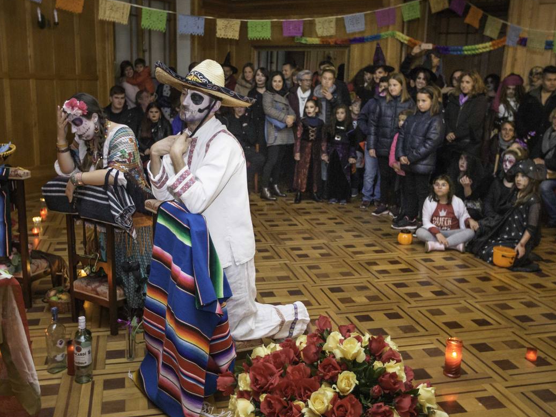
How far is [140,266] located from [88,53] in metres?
4.76

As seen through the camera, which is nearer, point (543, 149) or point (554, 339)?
point (554, 339)

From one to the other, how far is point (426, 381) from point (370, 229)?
2878 mm

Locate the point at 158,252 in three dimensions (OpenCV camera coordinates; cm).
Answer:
(-53, 19, 239)

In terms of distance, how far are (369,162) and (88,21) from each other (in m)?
4.01

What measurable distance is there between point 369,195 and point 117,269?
3.86 metres

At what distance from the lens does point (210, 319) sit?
2.30m

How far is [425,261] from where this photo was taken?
4666 millimetres

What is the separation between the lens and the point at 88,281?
3212 mm

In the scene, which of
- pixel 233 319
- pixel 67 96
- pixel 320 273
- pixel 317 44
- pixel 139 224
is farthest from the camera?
pixel 317 44

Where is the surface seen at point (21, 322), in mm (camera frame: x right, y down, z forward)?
(-976, 433, 2036)

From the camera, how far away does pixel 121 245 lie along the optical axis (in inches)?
125

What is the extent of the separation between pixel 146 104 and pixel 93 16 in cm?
142

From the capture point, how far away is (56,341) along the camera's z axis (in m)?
2.80

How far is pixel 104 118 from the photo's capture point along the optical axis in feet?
10.00

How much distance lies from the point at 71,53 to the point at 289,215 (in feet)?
11.4

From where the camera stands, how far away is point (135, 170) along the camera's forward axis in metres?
3.02

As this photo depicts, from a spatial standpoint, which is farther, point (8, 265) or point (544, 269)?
point (544, 269)

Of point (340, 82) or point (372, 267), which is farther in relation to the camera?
point (340, 82)

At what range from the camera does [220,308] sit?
7.54ft

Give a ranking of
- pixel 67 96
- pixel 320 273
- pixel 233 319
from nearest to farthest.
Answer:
pixel 233 319
pixel 320 273
pixel 67 96

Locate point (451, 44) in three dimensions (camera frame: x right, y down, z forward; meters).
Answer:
(2.63, -2.49, 8.24)

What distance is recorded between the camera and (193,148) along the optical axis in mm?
2459
